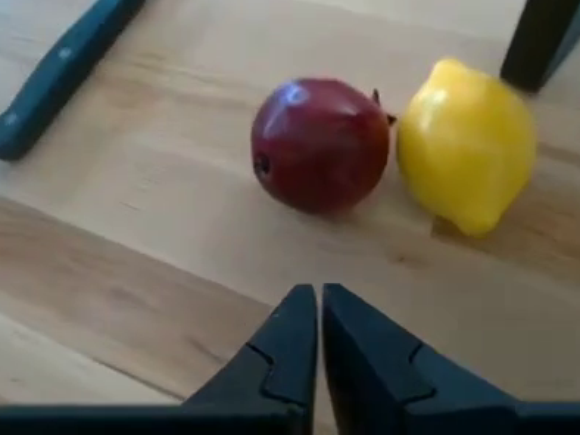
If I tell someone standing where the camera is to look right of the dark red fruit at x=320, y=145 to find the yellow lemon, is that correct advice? Yes.
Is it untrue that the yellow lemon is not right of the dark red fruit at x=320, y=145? Yes.
